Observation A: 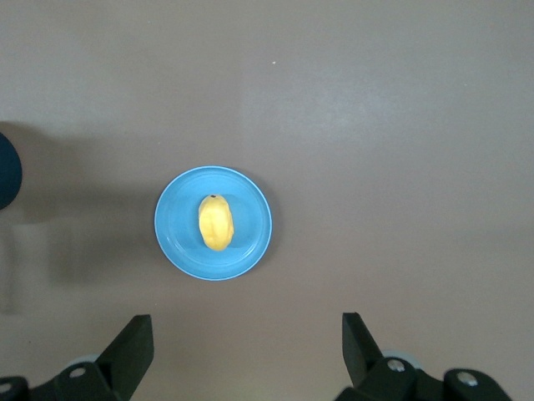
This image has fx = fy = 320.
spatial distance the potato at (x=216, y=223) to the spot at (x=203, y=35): 0.297 m
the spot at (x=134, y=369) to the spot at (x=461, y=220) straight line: 0.578 m
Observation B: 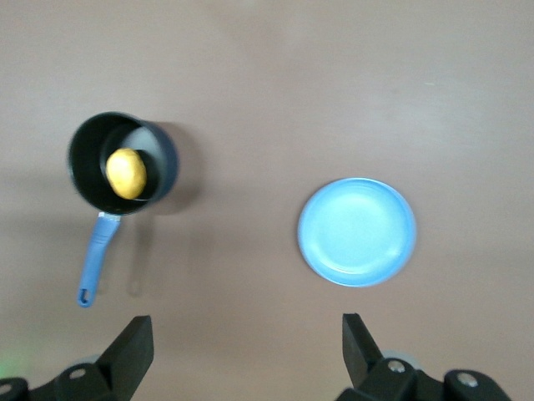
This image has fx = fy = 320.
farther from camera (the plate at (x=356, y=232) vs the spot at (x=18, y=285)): the spot at (x=18, y=285)
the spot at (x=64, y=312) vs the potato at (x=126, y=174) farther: the spot at (x=64, y=312)
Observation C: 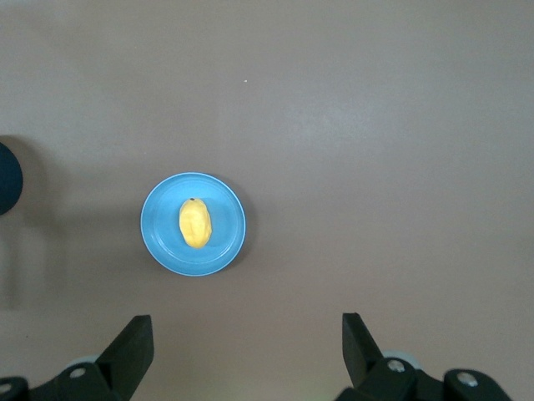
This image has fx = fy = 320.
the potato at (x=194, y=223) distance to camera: 0.557 m
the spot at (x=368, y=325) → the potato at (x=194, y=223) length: 0.400 m
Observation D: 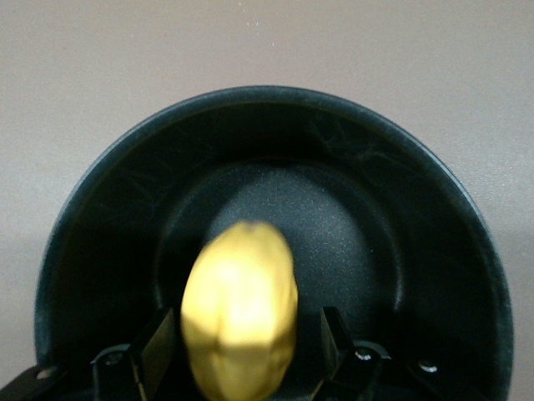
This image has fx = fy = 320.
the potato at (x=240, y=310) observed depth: 0.139 m
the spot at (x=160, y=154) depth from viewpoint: 0.144 m
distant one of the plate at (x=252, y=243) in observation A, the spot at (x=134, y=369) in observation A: the plate at (x=252, y=243) in observation A
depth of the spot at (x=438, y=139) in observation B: 0.551 m
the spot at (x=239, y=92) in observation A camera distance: 0.524 m
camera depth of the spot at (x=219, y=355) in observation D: 0.139 m
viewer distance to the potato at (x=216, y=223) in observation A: 0.496 m
